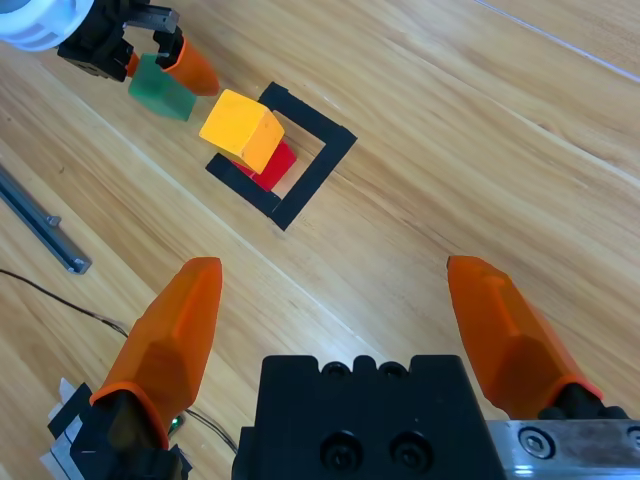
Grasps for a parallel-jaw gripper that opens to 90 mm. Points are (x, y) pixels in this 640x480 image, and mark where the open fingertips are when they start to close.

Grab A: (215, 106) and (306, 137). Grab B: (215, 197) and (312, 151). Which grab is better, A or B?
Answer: A

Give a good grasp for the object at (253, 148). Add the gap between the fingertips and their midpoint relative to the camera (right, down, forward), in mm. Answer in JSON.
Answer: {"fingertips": [[203, 164], [297, 116]], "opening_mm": 83, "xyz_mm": [-54, -84, 304]}

